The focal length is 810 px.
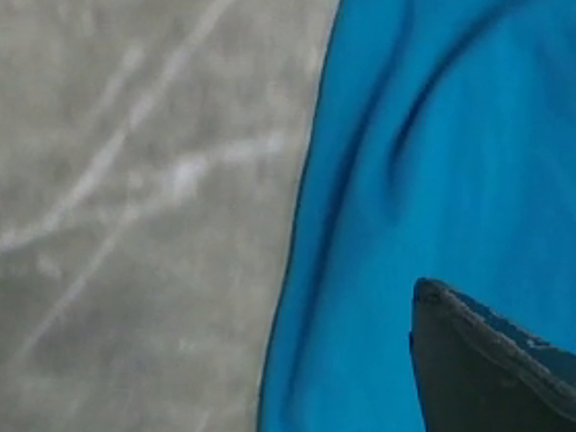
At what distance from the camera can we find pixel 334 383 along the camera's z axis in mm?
315

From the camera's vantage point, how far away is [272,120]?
0.292m

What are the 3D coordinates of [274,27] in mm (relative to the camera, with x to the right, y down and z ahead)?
(-5, -67, 288)

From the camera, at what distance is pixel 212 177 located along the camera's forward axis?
28.2 centimetres

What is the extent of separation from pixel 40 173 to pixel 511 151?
0.179 meters

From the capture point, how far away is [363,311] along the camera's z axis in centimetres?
32.0

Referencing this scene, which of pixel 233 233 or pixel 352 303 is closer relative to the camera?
pixel 233 233

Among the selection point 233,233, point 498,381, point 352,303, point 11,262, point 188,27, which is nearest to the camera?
point 498,381

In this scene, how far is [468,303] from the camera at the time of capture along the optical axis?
5.17 inches

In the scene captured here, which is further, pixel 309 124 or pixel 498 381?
pixel 309 124

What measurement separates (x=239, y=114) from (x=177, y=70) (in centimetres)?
2.8

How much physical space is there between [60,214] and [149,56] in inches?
2.35

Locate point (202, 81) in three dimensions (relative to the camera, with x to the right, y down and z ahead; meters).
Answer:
(-0.030, -0.046, 0.274)

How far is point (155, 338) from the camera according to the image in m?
0.278

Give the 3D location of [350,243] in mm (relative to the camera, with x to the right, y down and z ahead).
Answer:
(23, 10, 307)

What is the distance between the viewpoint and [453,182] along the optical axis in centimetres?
31.8

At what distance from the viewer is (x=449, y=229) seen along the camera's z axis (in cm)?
32.7

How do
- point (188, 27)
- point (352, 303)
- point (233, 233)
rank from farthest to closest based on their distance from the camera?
point (352, 303), point (233, 233), point (188, 27)

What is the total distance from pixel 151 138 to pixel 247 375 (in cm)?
9.7

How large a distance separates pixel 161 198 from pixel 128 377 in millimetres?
62

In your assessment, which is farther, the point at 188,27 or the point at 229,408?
the point at 229,408

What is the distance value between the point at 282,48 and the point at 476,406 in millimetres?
197

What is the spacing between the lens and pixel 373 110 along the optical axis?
30.5 cm
